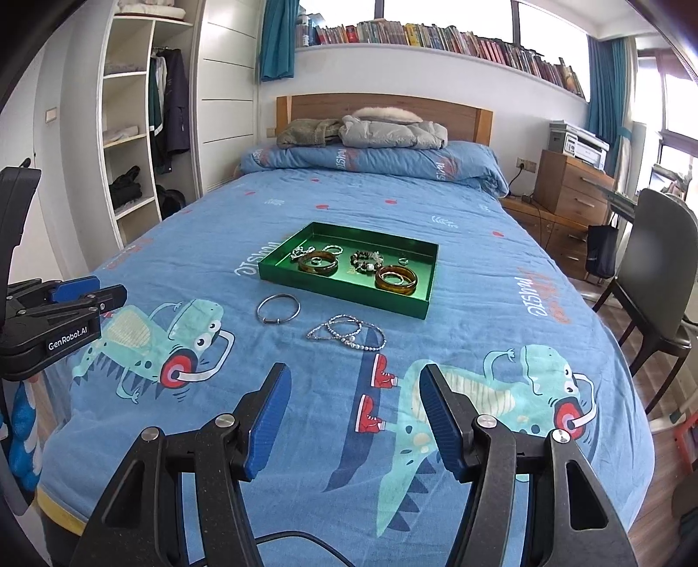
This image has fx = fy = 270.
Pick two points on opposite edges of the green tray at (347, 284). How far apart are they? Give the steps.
Physical span ≈ 31.2 cm
Opposite edges: (278, 246), (432, 282)
Apparent span = √((432 − 278)² + (282 − 246)²) = 158 px
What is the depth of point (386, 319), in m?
0.405
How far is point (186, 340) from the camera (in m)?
0.353
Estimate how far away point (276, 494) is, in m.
0.203
